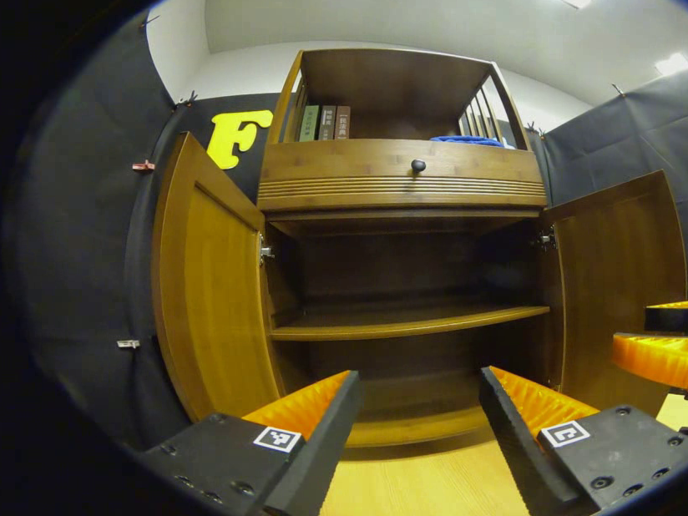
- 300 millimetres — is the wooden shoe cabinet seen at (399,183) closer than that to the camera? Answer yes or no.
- no
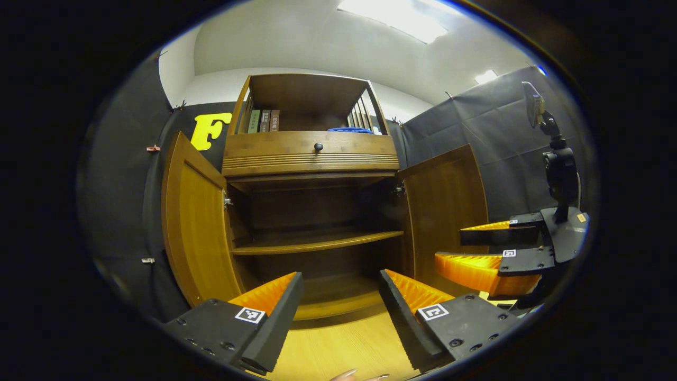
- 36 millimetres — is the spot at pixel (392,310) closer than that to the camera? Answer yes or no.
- no
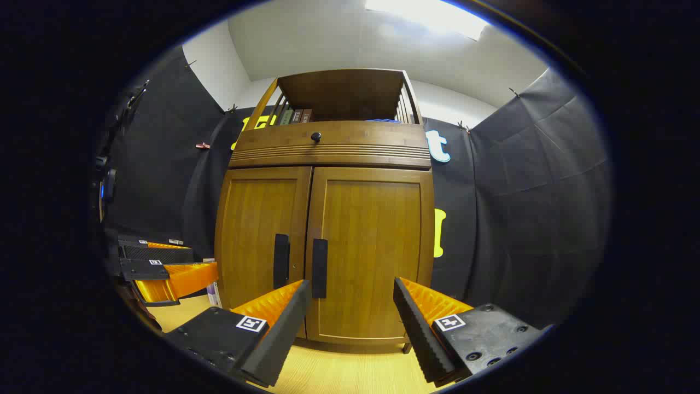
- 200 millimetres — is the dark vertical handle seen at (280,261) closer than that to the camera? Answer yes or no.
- no
